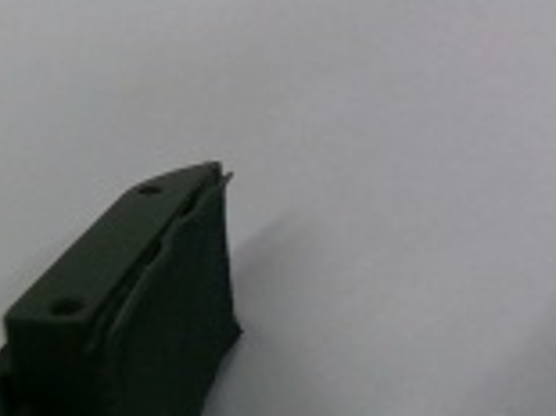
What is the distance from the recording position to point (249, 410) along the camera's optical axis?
0.336ft

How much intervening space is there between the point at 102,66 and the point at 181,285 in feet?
0.198

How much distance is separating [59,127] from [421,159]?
0.180 feet

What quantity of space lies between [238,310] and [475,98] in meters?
0.047

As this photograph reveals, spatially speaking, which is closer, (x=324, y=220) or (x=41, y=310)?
(x=41, y=310)

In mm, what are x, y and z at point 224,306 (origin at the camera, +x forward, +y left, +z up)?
(94, 6, -11)

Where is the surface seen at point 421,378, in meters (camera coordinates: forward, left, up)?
(0.100, -0.019, -0.022)

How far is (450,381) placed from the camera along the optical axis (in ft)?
0.326

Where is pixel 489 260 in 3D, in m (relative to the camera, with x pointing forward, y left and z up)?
(0.106, -0.029, -0.007)

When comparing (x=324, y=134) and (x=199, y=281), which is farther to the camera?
(x=324, y=134)

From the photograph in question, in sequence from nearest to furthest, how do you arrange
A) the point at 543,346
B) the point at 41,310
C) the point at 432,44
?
the point at 41,310 → the point at 543,346 → the point at 432,44

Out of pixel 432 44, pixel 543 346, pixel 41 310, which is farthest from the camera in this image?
pixel 432 44

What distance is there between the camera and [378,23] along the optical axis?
126mm

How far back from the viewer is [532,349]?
9.9 centimetres

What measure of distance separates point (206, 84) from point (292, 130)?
0.64 inches

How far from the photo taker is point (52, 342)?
65 millimetres

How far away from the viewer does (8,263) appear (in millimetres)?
116

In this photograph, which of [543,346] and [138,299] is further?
[543,346]

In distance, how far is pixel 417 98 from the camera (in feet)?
0.388

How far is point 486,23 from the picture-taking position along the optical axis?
0.123m

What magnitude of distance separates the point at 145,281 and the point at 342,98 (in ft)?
0.189

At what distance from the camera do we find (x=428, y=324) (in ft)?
0.338
